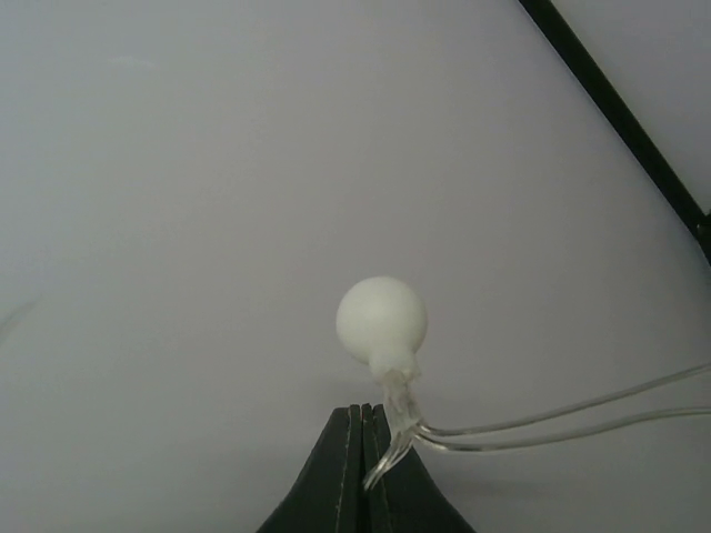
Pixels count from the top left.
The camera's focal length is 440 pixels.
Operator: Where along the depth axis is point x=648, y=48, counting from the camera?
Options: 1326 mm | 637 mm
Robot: 637 mm
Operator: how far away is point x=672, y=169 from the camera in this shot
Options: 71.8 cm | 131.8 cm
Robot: 71.8 cm
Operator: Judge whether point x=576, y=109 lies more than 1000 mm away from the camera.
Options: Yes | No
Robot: No
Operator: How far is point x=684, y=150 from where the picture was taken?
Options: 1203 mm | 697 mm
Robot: 697 mm
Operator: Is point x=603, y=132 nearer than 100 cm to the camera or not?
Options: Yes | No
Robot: Yes
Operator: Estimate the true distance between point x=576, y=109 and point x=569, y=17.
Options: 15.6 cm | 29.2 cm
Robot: 15.6 cm
